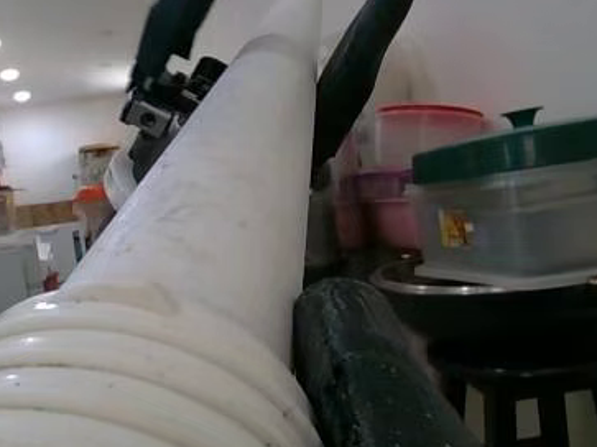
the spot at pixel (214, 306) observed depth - 79 mm.
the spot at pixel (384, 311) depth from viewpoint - 87 mm.
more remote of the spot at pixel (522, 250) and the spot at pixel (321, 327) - The spot at pixel (522, 250).
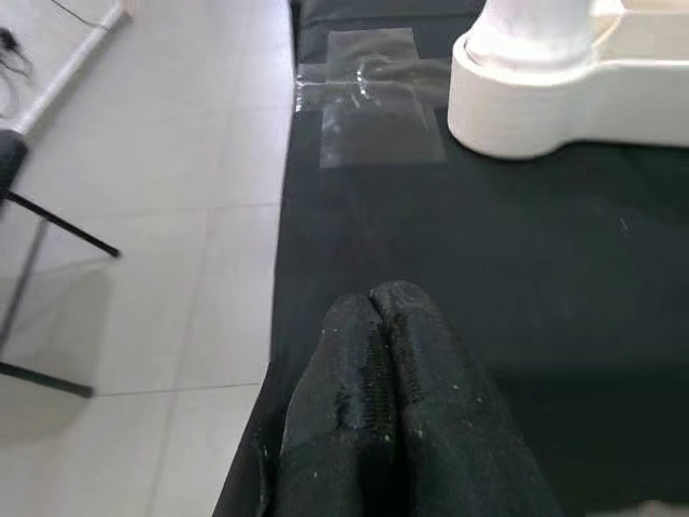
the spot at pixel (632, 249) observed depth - 292 mm.
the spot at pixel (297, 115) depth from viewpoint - 413 mm.
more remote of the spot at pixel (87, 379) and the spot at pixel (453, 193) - The spot at pixel (87, 379).
